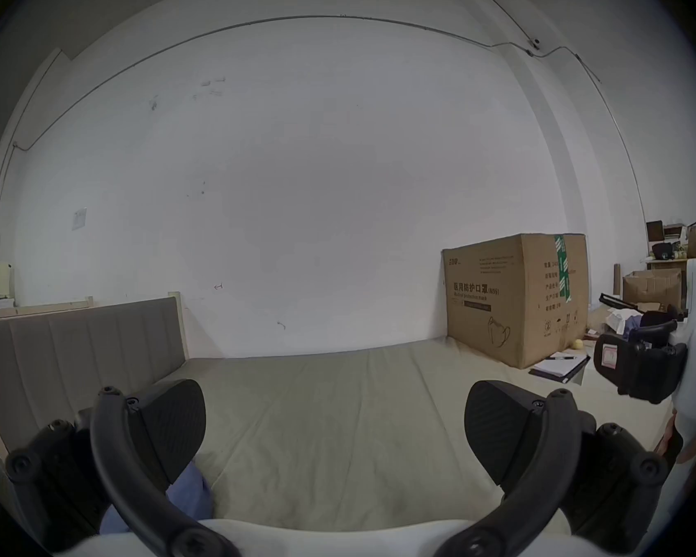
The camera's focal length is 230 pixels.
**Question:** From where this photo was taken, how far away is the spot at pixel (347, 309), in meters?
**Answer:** About 1.20 meters

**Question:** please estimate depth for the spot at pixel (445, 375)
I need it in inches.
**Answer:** About 30 inches

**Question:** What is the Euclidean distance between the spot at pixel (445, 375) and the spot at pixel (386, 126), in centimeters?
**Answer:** About 136 centimeters

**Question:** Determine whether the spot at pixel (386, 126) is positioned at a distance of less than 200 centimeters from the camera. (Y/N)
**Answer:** Y

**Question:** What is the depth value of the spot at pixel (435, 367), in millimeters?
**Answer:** About 847 millimeters

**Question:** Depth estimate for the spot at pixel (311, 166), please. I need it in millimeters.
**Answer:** About 1169 millimeters

